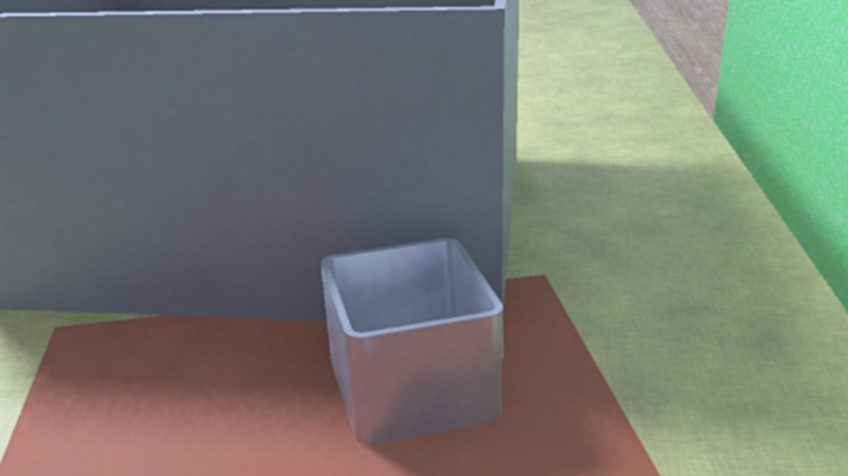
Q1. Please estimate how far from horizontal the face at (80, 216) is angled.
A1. 90°

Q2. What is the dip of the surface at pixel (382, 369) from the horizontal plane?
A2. 90°

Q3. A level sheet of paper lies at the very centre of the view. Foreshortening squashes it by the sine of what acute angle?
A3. 26°

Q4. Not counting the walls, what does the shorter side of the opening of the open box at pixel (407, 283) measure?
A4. 8 cm

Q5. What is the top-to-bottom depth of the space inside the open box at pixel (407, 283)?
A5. 7 cm

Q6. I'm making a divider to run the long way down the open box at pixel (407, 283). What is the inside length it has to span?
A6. 10 cm

